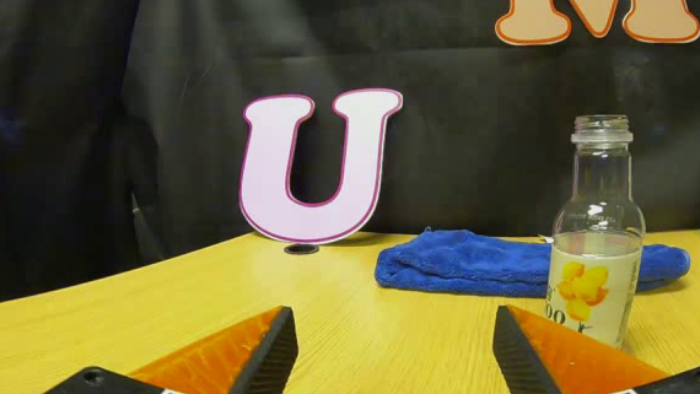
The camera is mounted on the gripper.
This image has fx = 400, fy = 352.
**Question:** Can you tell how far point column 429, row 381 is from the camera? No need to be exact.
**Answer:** The camera is 26 centimeters from point column 429, row 381.

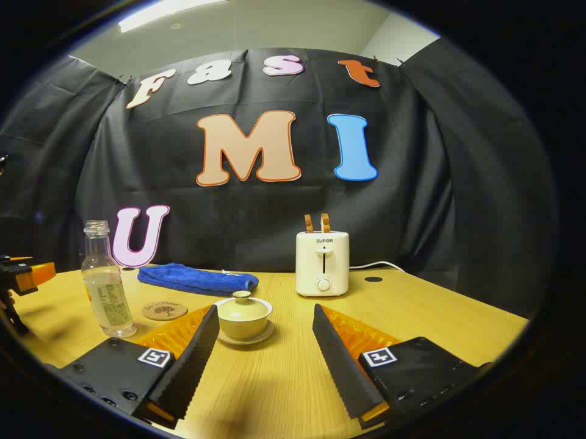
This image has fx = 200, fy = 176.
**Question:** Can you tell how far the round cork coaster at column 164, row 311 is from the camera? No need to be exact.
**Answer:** The camera is 29 centimeters from the round cork coaster at column 164, row 311.

